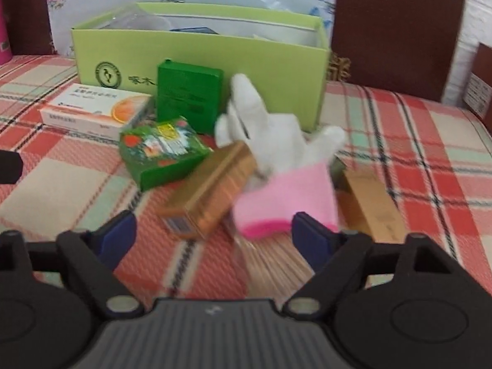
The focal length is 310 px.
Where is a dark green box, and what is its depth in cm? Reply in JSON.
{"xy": [187, 89], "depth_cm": 28.1}
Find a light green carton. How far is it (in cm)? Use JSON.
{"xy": [286, 70], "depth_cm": 26.9}
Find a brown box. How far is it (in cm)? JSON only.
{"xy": [367, 207], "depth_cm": 19.3}
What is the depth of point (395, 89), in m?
0.41
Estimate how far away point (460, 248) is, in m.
0.18
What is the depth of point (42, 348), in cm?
3.8
